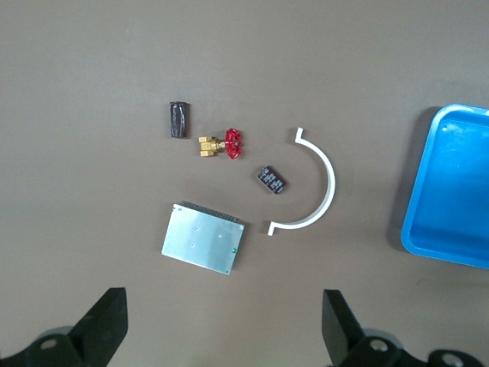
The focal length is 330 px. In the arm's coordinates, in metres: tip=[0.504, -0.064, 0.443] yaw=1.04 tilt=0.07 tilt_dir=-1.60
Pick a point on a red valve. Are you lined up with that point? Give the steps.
Red valve: pixel (234, 143)
Where the gripper would land: (255, 186)
Error right in the picture ~ -0.032 m
Error up in the picture ~ 0.079 m
Picture right, in the arm's axes = (cos(yaw), sin(yaw)) = (cos(1.04), sin(1.04)) = (0.506, 0.862)
Picture up, in the arm's axes = (-sin(yaw), cos(yaw)) = (-0.862, 0.506)
Move = error right * picture right + error up * picture up = -0.032 * (0.506, 0.862) + 0.079 * (-0.862, 0.506) = (-0.084, 0.012) m
Target = tip + move = (0.504, -0.064) + (-0.084, 0.012) = (0.420, -0.052) m
Distance to move = sqrt((-0.084)**2 + 0.012**2) = 0.085 m
Lined up (within 0.02 m)? 0.085 >= 0.02, so no
